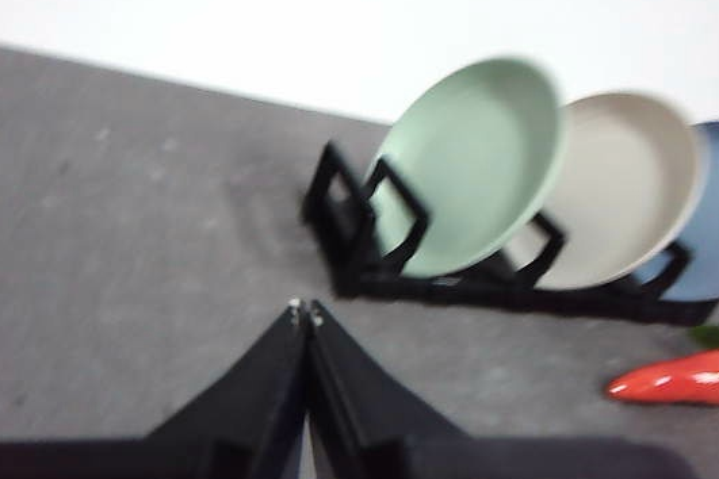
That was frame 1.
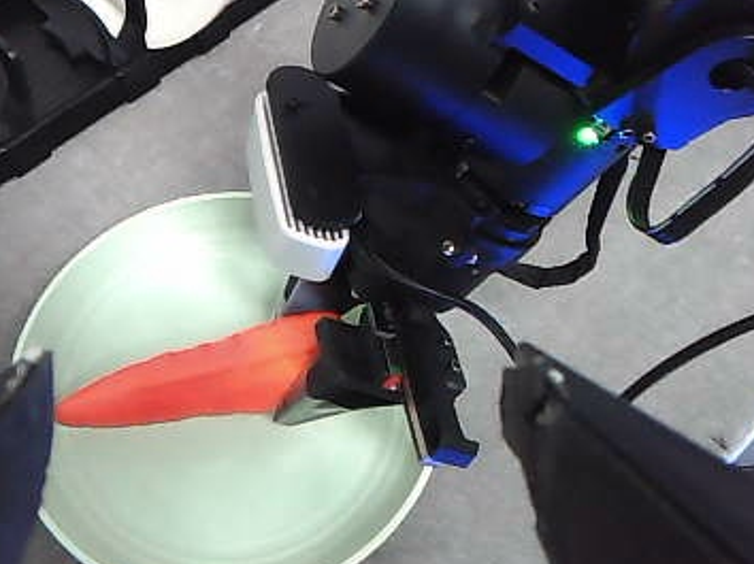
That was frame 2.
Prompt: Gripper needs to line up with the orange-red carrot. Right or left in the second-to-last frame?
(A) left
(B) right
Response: (B) right

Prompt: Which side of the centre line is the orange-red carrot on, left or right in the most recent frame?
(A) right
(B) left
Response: (B) left

